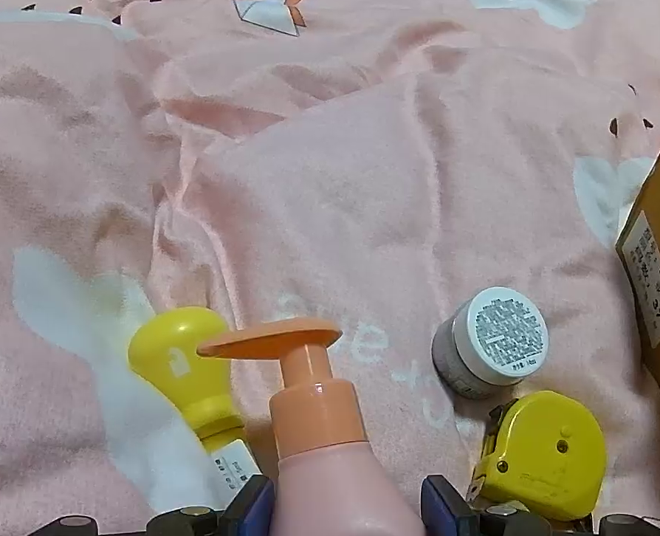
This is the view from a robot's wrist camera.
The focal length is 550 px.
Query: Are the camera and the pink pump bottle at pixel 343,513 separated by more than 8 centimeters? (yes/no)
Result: yes
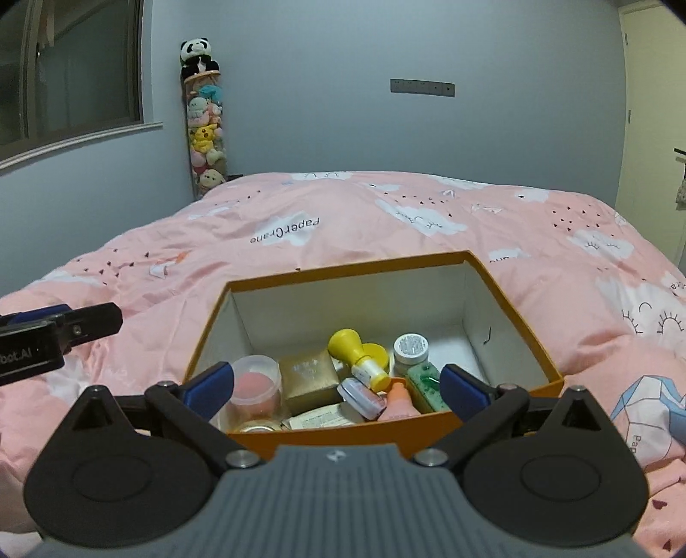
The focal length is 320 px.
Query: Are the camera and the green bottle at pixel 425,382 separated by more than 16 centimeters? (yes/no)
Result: yes
